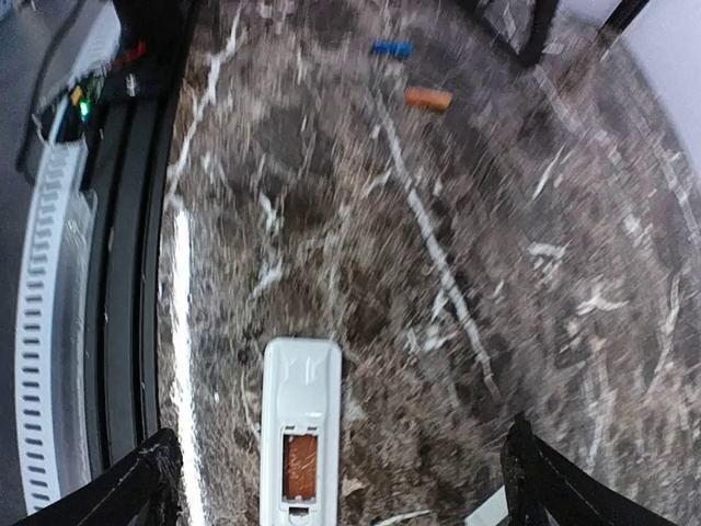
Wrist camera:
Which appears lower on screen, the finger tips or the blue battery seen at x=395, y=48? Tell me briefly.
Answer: The finger tips are lower in the image.
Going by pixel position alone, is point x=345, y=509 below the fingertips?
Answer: Yes.
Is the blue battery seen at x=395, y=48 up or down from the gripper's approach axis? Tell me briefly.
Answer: Move the gripper up.
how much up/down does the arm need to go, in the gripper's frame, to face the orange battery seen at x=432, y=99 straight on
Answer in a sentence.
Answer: In the wrist view, the vertical jog that puts the tool tip in line with the orange battery seen at x=432, y=99 is 3.5 inches up.
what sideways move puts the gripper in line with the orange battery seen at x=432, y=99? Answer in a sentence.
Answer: Measured sideways from the fingers, the position of the orange battery seen at x=432, y=99 is 3.3 inches right.
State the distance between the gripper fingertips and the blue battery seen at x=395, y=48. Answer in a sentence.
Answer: The separation between the fingertips and the blue battery seen at x=395, y=48 measures 14.6 inches.
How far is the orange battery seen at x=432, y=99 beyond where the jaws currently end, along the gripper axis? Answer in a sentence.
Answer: For the fingertips to be even with the orange battery seen at x=432, y=99, the arm must advance 11.6 inches.
